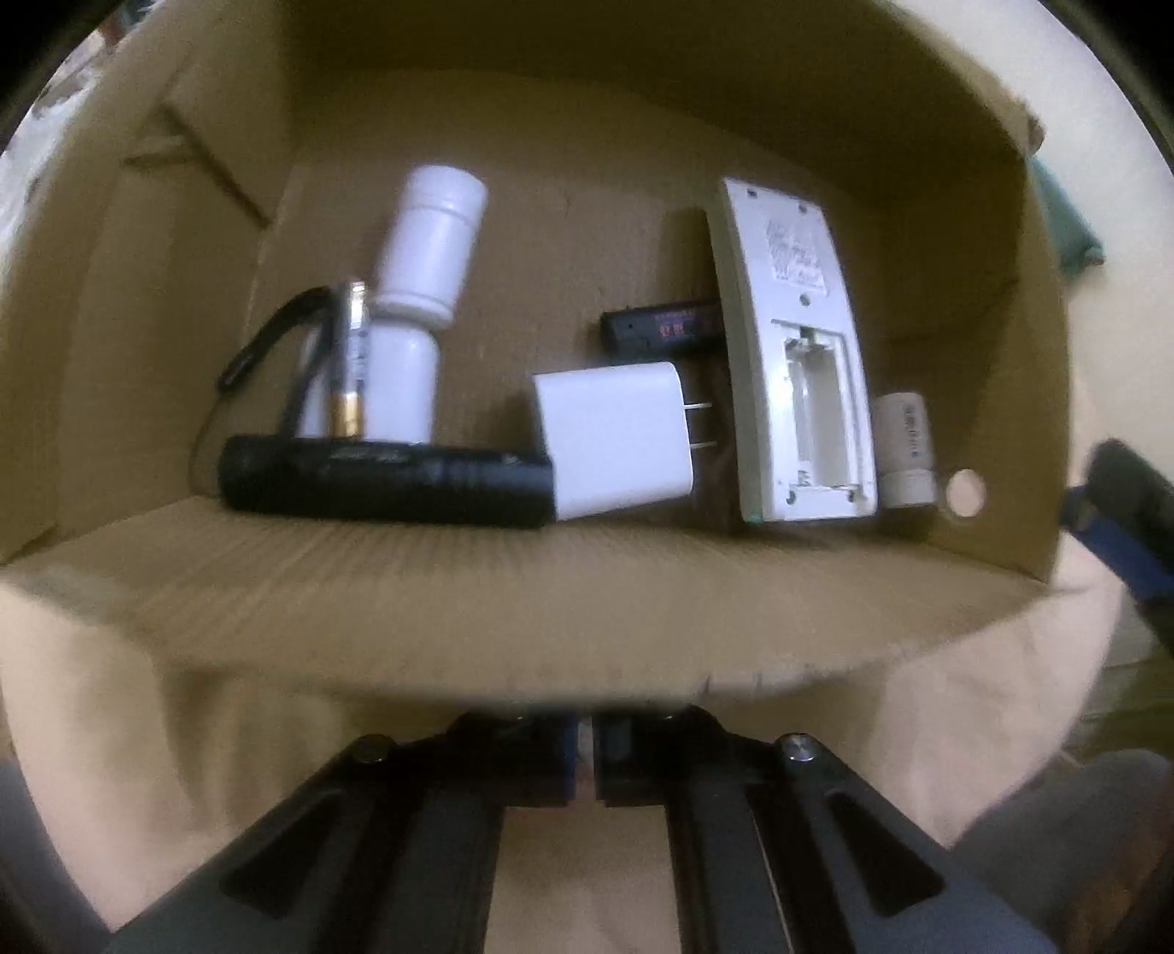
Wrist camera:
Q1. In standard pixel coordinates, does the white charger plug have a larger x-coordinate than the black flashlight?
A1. Yes.

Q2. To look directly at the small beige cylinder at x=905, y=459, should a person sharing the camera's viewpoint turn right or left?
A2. Right.

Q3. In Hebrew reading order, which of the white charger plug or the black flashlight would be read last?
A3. The black flashlight.

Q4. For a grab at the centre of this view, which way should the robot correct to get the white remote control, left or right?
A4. Right.

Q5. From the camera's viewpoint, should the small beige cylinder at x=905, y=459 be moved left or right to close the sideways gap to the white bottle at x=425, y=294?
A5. Left.

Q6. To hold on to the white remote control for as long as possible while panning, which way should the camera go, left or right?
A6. Right.

